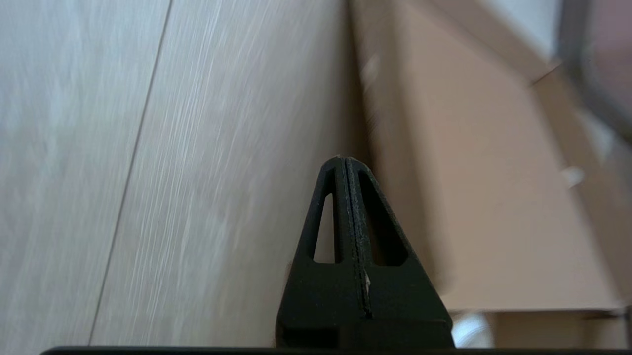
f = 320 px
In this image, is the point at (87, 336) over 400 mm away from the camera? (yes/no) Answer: No.
